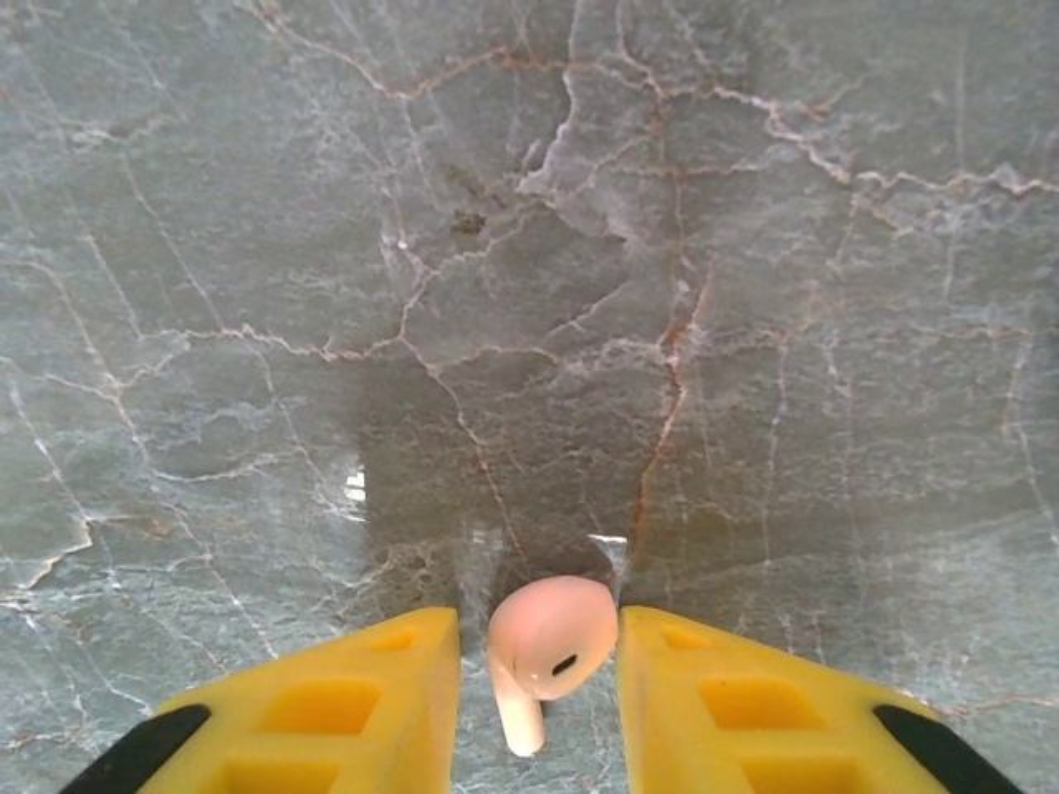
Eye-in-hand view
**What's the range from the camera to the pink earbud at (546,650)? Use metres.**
~0.086m

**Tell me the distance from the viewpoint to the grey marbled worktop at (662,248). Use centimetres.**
~7.1cm

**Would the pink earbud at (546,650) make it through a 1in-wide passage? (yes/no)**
yes

